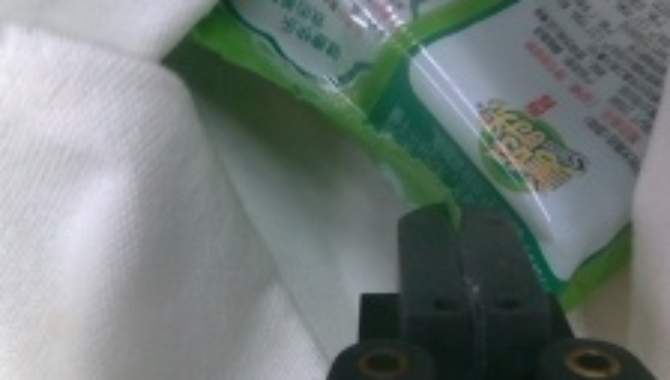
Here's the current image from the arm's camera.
does the spot at (492, 1) exceed 7 centimetres in distance from the camera Answer: Yes.
Compute the depth of the spot at (509, 64) in camera coordinates. Answer in a sentence. Answer: The depth is 12.2 centimetres.
Along the viewing direction, how far away is the spot at (569, 40)? Answer in a sentence. Answer: It's 12.4 centimetres away.
